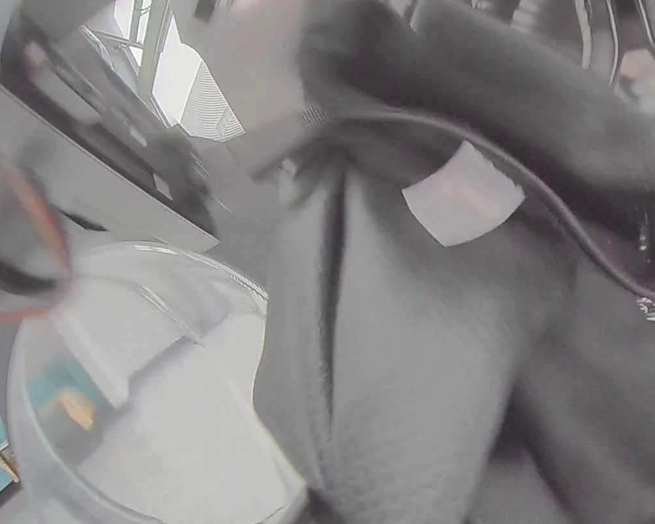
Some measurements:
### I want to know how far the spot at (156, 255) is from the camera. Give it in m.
0.239 meters, roughly.

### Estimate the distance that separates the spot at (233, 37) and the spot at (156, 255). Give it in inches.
7.6 inches

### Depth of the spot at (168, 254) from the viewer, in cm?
24.0 centimeters or so.

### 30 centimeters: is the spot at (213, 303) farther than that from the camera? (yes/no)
No

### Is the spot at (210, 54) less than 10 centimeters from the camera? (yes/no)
No

